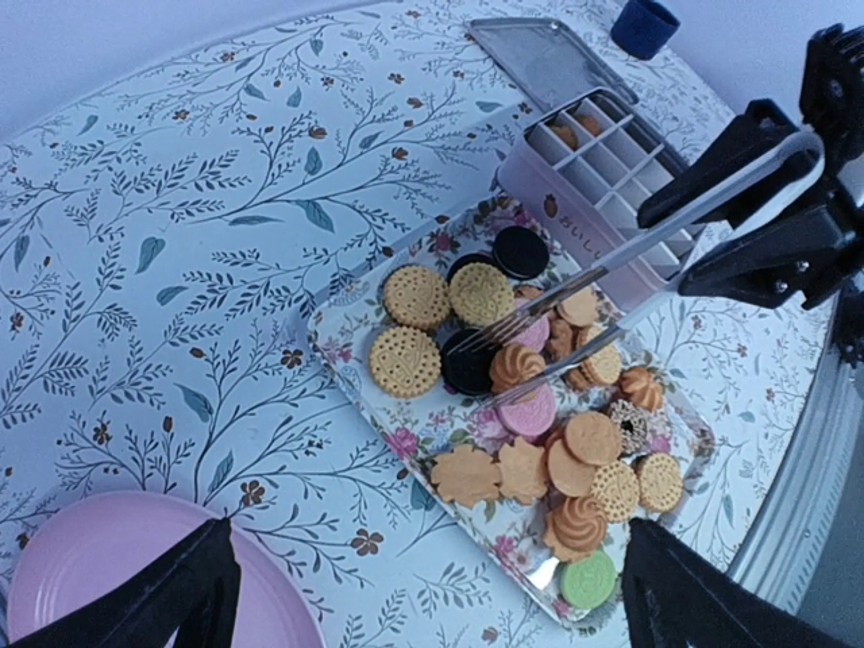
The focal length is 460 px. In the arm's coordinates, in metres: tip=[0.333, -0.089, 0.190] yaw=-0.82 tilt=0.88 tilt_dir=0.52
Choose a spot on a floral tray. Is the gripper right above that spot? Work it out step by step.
Floral tray: pixel (421, 428)
Spot straight below the gripper: (348, 521)
Offset right in the picture: about 0.045 m
Offset up in the picture: about 0.060 m
Picture right, in the arm's axes = (cos(yaw), sin(yaw)) = (cos(-0.82), sin(-0.82)) = (0.682, -0.731)
Picture up, in the arm's axes = (-sin(yaw), cos(yaw)) = (0.731, 0.682)
Move = offset right * picture right + offset up * picture up = 0.045 * (0.682, -0.731) + 0.060 * (0.731, 0.682) = (0.075, 0.008) m
New position = tip + move = (0.333, -0.089) + (0.075, 0.008) = (0.408, -0.081) m
Distance to move = sqrt(0.075^2 + 0.008^2) = 0.075 m
Lined up (within 0.02 m)? 0.075 >= 0.02, so no
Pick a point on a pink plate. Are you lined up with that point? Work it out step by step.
Pink plate: pixel (100, 540)
Spot straight below the gripper: (348, 521)
Offset right in the picture: about -0.151 m
Offset up in the picture: about -0.029 m
Picture right, in the arm's axes = (cos(yaw), sin(yaw)) = (cos(-0.82), sin(-0.82)) = (0.682, -0.731)
Picture up, in the arm's axes = (-sin(yaw), cos(yaw)) = (0.731, 0.682)
Move = offset right * picture right + offset up * picture up = -0.151 * (0.682, -0.731) + (-0.029) * (0.731, 0.682) = (-0.124, 0.091) m
New position = tip + move = (0.333, -0.089) + (-0.124, 0.091) = (0.209, 0.002) m
Distance to move = sqrt((-0.124)^2 + 0.091^2) = 0.154 m
Lined up (within 0.02 m)? 0.154 >= 0.02, so no
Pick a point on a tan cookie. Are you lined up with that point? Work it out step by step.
Tan cookie: pixel (402, 357)
Spot straight below the gripper: (348, 521)
Offset right in the picture: about 0.030 m
Offset up in the picture: about 0.104 m
Picture right, in the arm's axes = (cos(yaw), sin(yaw)) = (cos(-0.82), sin(-0.82)) = (0.682, -0.731)
Picture up, in the arm's axes = (-sin(yaw), cos(yaw)) = (0.731, 0.682)
Move = offset right * picture right + offset up * picture up = 0.030 * (0.682, -0.731) + 0.104 * (0.731, 0.682) = (0.096, 0.049) m
New position = tip + move = (0.333, -0.089) + (0.096, 0.049) = (0.429, -0.040) m
Distance to move = sqrt(0.096^2 + 0.049^2) = 0.108 m
Lined up (within 0.02 m)? 0.108 >= 0.02, so no
